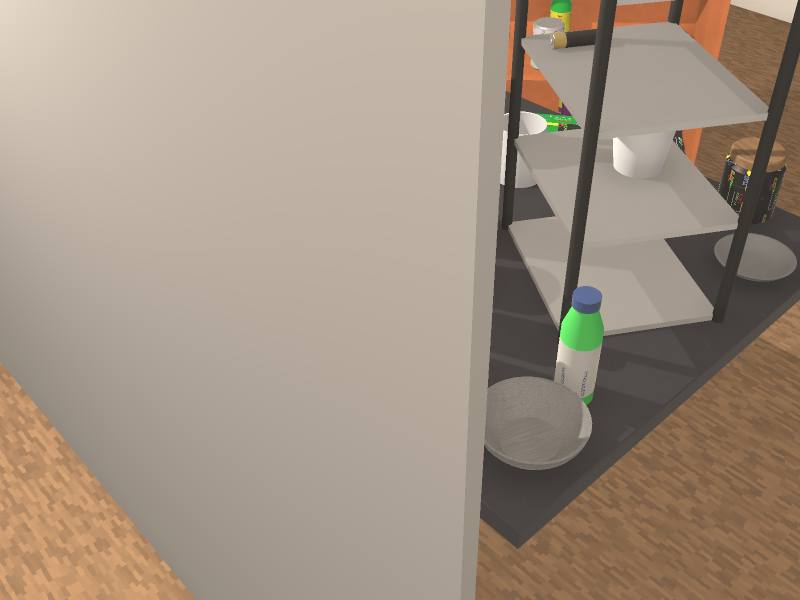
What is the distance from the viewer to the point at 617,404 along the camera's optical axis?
0.978m

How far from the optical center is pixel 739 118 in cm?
90.0

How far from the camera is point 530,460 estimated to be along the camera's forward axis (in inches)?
35.97

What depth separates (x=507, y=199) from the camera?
1210mm

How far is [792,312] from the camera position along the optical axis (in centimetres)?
240.4

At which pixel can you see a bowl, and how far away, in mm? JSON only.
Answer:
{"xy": [759, 258], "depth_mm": 1173}

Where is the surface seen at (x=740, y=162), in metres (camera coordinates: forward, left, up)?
(1.190, -0.465, 0.188)

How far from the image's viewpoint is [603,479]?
6.481 ft

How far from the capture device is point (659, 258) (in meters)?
1.171

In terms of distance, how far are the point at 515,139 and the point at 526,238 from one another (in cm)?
14.3

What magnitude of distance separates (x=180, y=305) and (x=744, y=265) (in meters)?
0.732

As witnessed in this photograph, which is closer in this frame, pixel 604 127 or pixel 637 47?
pixel 604 127

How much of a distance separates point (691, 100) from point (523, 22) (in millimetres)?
236

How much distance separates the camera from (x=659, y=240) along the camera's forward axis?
120.2cm

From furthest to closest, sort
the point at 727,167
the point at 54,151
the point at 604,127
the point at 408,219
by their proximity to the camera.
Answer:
1. the point at 727,167
2. the point at 54,151
3. the point at 604,127
4. the point at 408,219

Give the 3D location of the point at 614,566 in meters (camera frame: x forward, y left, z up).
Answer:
(1.802, -0.444, -0.552)

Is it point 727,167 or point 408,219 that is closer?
point 408,219

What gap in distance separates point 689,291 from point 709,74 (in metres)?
0.281
